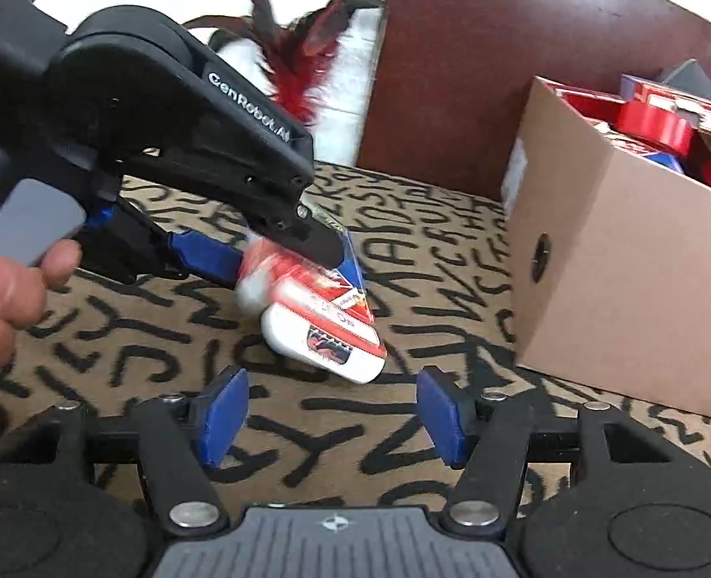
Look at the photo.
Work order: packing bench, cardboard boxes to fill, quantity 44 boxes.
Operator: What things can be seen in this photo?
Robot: There are black grippers with blue pads, a red and white packaged item, a cardboard box with items in it, red and dark feathers, part of a hand, and a brown cloth with black lettering.
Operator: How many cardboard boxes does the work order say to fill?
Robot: 44 boxes
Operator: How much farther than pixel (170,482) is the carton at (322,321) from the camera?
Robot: 13 cm.
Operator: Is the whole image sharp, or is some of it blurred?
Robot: Some of it is blurred.
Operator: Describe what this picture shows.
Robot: A hand-held black gripper holds a red and white packaged item over a brown surface with black letters, next to an open cardboard box, with another gripper's jaws in the foreground.
